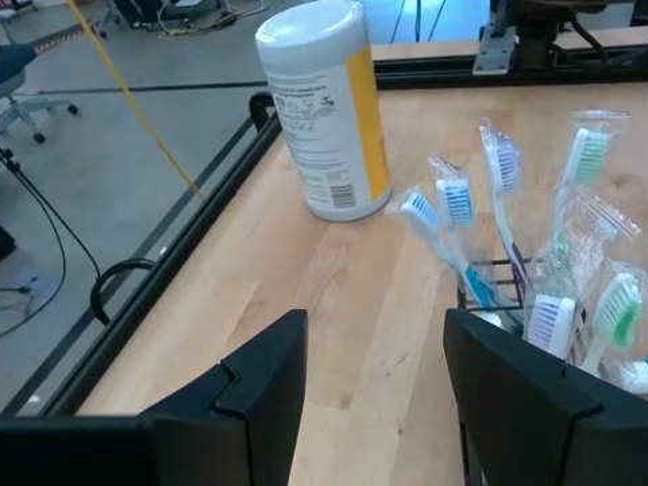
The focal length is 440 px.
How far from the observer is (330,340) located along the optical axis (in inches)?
15.88

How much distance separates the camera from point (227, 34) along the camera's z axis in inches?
148.72

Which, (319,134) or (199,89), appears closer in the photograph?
(319,134)

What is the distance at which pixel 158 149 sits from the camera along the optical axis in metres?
2.567

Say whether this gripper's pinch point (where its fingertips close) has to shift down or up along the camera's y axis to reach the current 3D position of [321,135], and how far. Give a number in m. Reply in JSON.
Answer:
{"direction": "up", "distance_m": 0.126}

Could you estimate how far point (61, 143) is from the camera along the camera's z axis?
9.627 ft

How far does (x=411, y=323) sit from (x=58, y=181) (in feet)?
9.024

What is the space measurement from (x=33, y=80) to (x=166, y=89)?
5.627 ft

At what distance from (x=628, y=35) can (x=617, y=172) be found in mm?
325

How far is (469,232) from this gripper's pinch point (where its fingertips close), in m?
0.157

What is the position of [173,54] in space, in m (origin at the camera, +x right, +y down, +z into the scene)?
(-1.268, -1.587, 3.704)

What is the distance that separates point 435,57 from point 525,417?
0.753 m

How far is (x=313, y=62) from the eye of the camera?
1.254 ft

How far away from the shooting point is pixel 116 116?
9.992 ft

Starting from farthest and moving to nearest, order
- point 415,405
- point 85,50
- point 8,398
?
point 85,50 > point 8,398 > point 415,405

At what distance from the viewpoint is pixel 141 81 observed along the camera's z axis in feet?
11.249

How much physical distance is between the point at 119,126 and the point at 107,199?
86.1 centimetres

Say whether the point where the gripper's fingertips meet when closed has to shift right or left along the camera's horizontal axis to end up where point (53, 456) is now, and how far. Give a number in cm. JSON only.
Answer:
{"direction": "left", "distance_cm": 3.5}

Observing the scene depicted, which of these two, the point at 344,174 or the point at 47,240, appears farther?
the point at 47,240

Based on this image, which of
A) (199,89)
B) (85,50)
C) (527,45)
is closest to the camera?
(527,45)

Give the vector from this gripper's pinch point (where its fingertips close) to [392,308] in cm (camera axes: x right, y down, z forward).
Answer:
(5.2, 4.2, 30.5)

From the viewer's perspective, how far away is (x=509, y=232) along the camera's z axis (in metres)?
0.274

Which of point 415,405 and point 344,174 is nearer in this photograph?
point 415,405

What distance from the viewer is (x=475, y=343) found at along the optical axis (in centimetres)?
8.4

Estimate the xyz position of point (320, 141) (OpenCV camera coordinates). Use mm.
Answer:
(-3, -102, 438)

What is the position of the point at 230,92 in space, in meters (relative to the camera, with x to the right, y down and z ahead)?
(-0.621, -0.997, 2.911)

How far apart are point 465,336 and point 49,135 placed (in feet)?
11.948
